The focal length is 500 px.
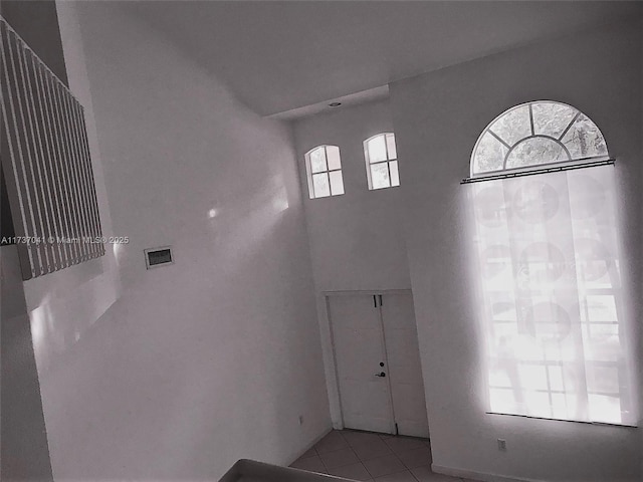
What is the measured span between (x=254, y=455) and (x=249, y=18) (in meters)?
4.35

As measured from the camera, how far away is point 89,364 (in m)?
3.76

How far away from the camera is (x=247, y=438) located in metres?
5.34

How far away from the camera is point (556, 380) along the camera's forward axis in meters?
4.77

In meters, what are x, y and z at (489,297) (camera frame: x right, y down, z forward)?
(1.67, 0.56, 4.97)

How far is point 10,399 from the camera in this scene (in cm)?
132

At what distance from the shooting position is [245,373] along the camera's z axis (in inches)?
213

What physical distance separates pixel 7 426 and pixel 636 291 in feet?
15.3

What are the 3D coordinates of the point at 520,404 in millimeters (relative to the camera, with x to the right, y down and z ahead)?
(1966, 1609, 4941)

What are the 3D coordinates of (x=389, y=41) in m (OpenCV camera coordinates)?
(0.62, -1.82, 4.58)

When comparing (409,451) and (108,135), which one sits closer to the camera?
(108,135)

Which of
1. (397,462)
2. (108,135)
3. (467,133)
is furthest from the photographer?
(397,462)

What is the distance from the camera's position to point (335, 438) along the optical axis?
21.7ft

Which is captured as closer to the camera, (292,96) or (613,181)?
(613,181)

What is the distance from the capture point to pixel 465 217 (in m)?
4.98

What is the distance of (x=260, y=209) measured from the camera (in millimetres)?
5887

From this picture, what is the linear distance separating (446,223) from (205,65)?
2.95 metres

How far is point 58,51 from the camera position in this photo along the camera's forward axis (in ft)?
10.4

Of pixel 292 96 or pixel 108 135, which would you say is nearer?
pixel 108 135

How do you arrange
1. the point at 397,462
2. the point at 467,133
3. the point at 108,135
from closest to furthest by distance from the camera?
the point at 108,135, the point at 467,133, the point at 397,462

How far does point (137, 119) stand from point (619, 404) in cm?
500

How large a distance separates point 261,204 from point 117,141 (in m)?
2.00

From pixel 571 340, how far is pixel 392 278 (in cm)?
217
